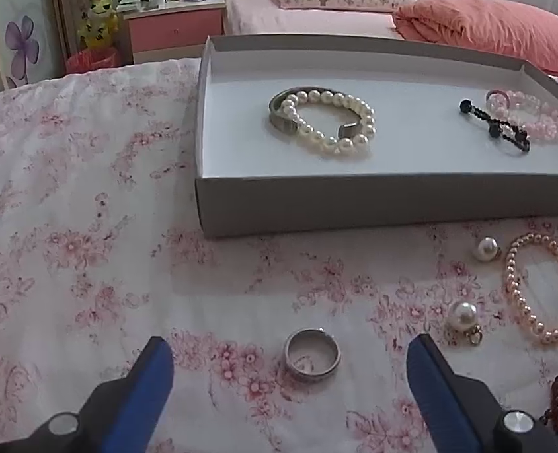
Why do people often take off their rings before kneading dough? They take them off so that dough doesn't get stuck in and around the rings.
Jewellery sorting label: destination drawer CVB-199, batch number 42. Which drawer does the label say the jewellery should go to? The jewellery should go to drawer CVB-199.
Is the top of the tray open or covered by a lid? Open, with no lid
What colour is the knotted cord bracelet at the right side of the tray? The knotted cord bracelet is black.
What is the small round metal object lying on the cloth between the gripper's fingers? A ring
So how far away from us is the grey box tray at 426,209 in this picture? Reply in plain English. Somewhere near 7.6 inches.
